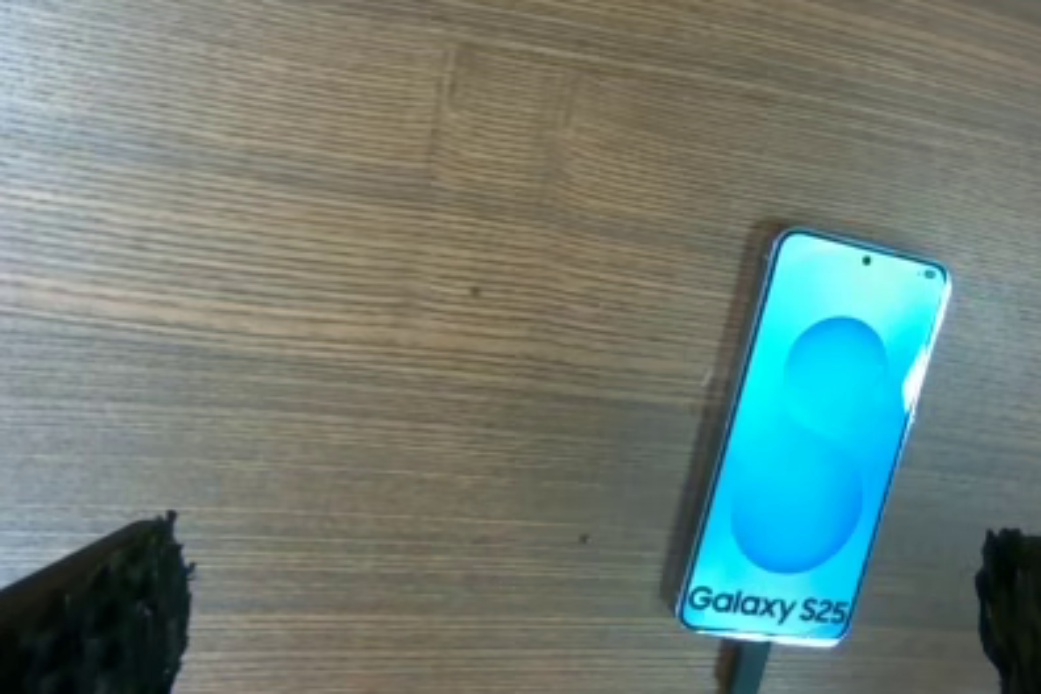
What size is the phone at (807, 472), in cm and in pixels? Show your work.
True span ≈ 14.6 cm
Edge pixels: (763, 640), (867, 246)
Apparent span = √((867 − 763)² + (640 − 246)²) = 407 px
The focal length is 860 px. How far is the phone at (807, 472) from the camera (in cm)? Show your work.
Depth = focal length × true span / apparent span = 860 × 14.6 / 407 = 30.9 cm
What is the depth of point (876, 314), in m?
0.297
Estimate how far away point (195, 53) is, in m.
0.238
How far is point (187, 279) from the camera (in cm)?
24.6
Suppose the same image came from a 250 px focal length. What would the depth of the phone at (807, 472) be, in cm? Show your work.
Depth = focal length × true span / apparent span = 250 × 14.6 / 407 = 9.0 cm
